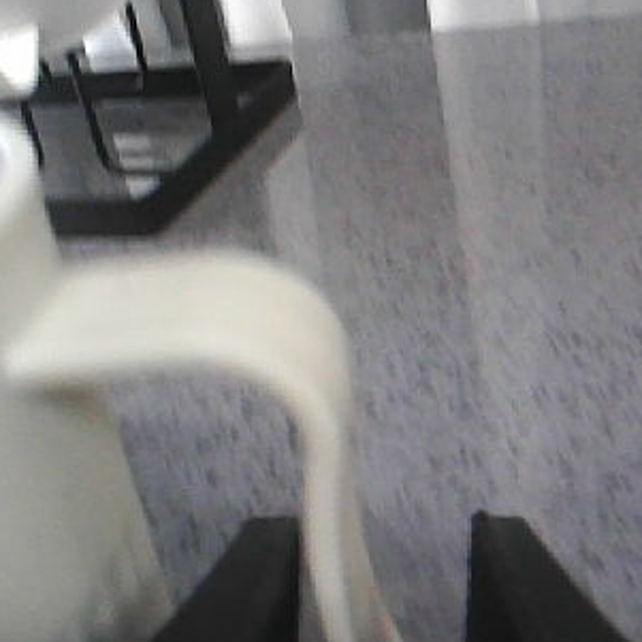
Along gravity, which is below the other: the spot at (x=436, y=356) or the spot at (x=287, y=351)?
spot at (x=436, y=356)

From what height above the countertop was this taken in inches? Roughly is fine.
5

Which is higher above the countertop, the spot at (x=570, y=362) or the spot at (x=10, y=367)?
spot at (x=10, y=367)

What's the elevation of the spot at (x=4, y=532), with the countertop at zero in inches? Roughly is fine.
3

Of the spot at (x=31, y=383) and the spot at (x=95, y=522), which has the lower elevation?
spot at (x=95, y=522)

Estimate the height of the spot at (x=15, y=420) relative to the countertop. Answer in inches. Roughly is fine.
3

